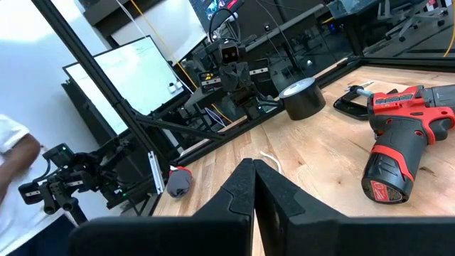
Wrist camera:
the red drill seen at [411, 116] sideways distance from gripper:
right 23.4 centimetres
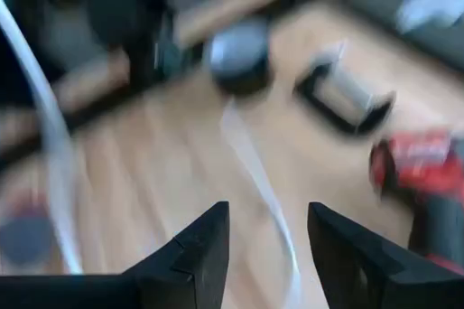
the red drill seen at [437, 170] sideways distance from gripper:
right 18.2 centimetres
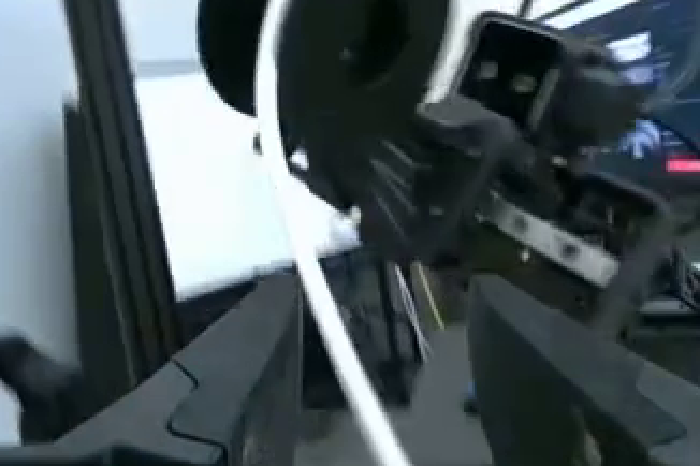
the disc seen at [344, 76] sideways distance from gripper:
left 0.4 centimetres
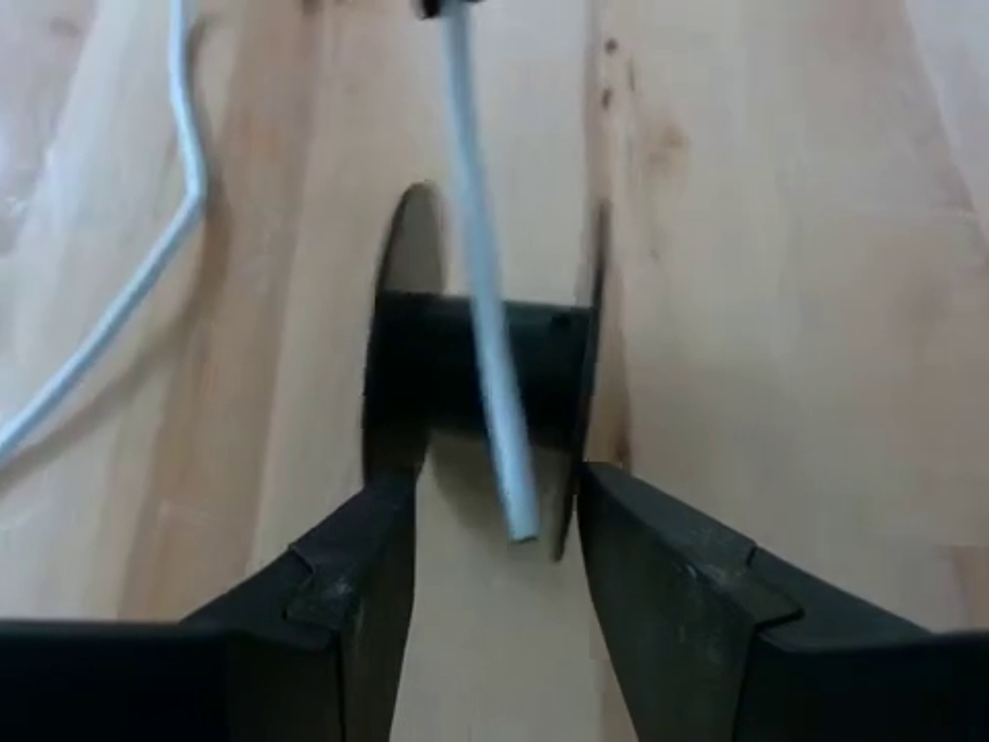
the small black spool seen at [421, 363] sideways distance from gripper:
left 1.2 centimetres
